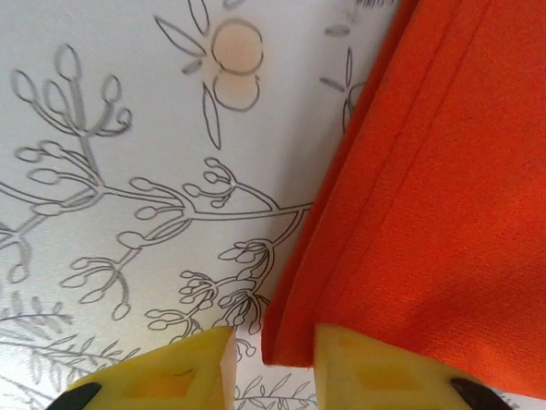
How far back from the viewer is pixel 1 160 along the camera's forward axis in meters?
0.071

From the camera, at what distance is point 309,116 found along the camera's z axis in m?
0.080

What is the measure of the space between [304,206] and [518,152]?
0.052 metres

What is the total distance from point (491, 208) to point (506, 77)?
3.0 cm

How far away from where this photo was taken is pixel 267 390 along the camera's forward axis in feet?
0.337

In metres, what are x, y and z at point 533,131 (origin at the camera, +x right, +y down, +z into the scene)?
(0.060, -0.017, 0.083)

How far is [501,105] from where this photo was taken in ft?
0.264

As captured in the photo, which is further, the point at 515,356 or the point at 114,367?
the point at 515,356

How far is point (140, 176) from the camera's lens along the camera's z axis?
0.077 meters

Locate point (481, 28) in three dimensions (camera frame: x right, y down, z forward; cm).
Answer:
(4.4, -3.7, 7.7)

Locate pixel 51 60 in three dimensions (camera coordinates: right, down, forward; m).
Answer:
(-0.042, -0.027, 0.067)

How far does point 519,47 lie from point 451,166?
0.029 m

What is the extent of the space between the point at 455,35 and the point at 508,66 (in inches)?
0.57

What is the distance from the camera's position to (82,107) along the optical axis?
0.232 ft

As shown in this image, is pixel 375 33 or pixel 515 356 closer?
pixel 375 33

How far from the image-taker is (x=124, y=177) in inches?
3.01

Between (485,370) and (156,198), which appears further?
(485,370)

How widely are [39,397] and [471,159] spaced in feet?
0.399

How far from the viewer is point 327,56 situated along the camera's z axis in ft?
0.251

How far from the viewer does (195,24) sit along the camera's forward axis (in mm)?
70
